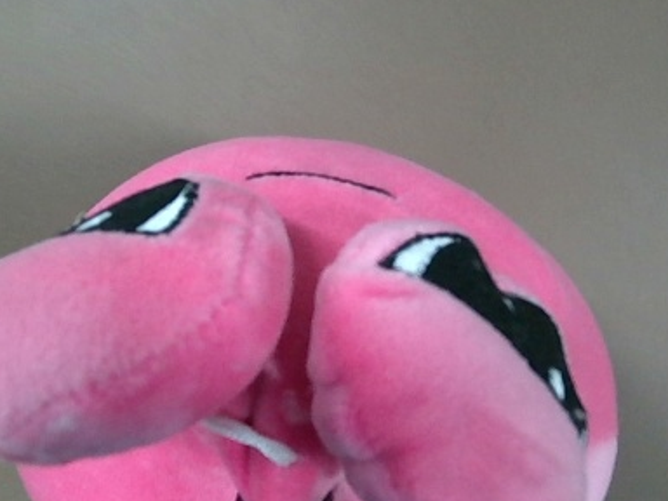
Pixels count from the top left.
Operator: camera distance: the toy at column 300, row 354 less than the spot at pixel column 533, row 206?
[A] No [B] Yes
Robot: [B]
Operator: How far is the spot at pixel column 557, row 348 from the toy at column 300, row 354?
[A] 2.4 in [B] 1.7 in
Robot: [B]
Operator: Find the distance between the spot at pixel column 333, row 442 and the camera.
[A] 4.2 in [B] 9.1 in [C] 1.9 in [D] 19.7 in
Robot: [A]
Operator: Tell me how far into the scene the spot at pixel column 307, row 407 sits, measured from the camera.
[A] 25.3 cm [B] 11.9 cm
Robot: [B]
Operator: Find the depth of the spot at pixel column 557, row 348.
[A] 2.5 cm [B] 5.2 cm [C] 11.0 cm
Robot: [C]
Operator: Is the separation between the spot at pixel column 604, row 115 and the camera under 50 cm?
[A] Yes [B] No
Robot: [A]
